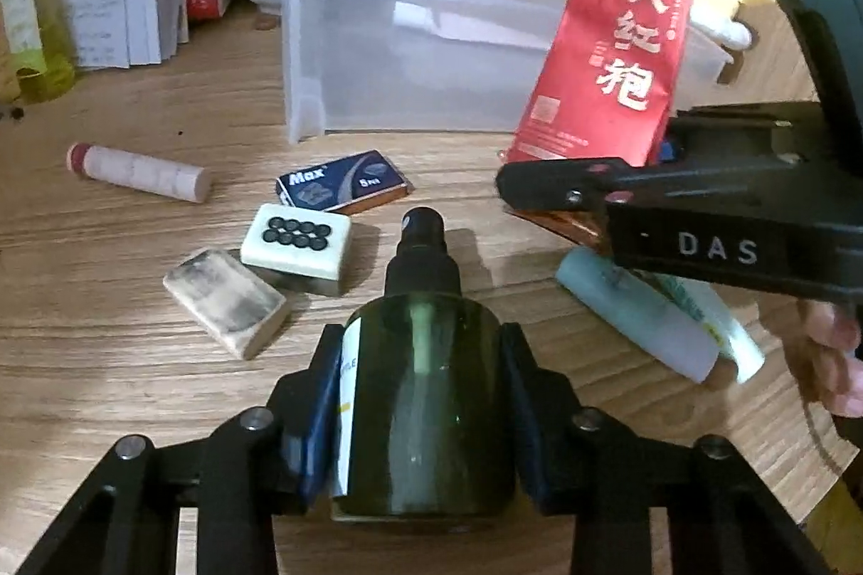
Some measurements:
(1) Moving the dark bottle at <425, 429> only sideways to close the gap with the red packet at <603, 92>, does it go right or left?
Solution: right
(2) Suppose a lens blur is added that grows stronger with distance from the camera. Which of the red packet at <603, 92> or the dark bottle at <425, 429> would be more blurred?
Solution: the red packet
(3) If the true camera distance of the red packet at <603, 92> were mistakenly recorded as the distance of the dark bottle at <425, 429>, would the recorded value for the dark bottle at <425, 429> be too low or too high?
Solution: too high
(4) To have a horizontal scan of the image reach the red packet at <603, 92> only after the dark bottle at <425, 429>, should it begin at the left or right edge?
Solution: left
